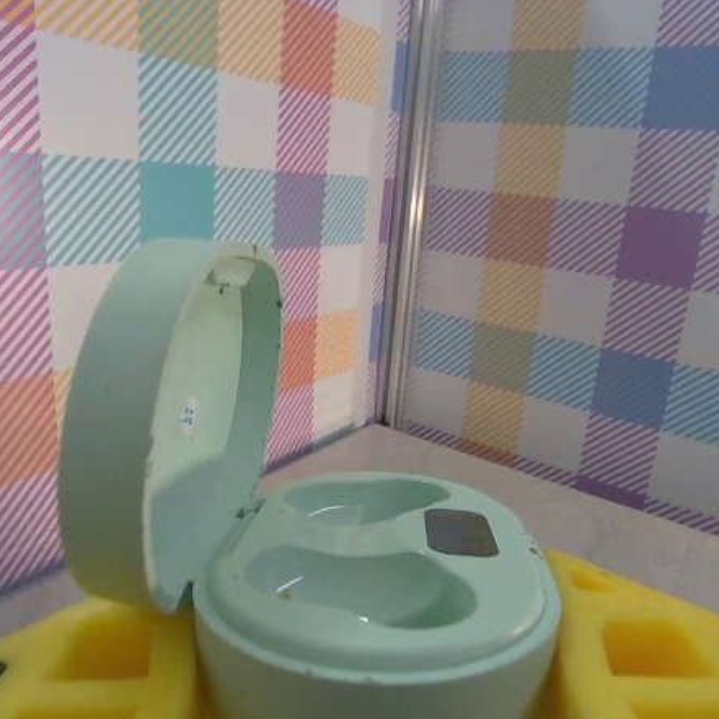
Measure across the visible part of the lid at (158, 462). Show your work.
Physical span ~ 3.7 cm
Endpoints: (131, 603), (201, 241)
Apparent span = sqrt((201 - 131)**2 + (603 - 241)**2) = 369 px
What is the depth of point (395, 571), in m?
0.072
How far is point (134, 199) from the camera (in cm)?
56.7
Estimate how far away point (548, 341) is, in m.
0.849
